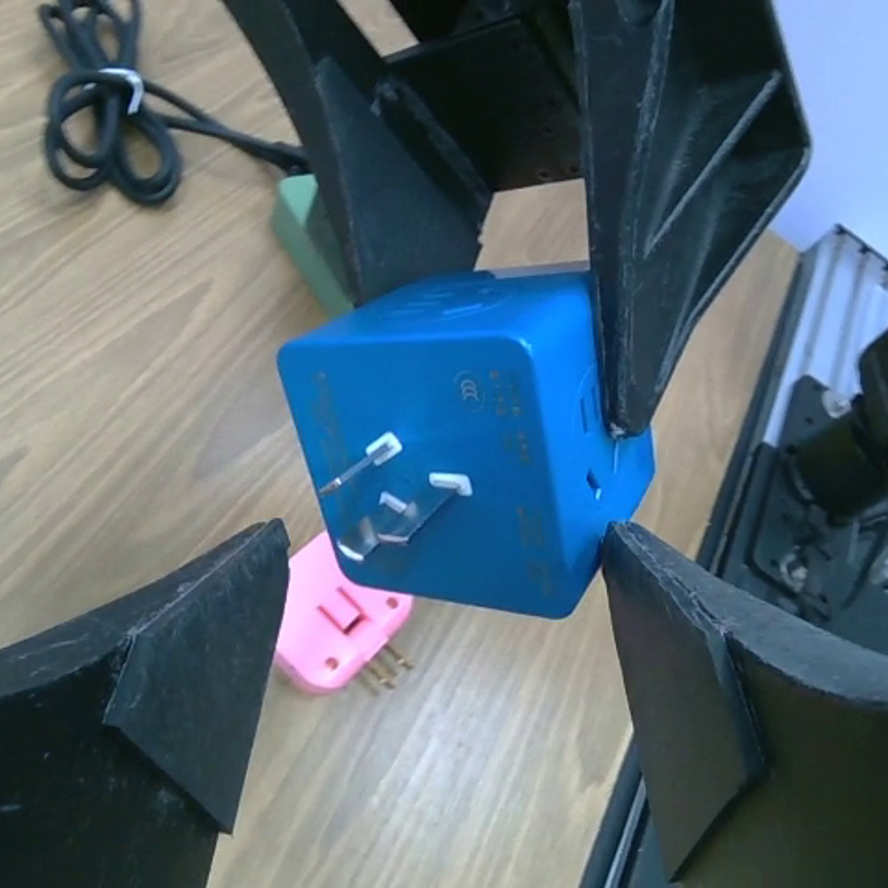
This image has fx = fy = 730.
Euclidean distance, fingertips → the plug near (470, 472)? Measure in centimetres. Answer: about 2.0 centimetres
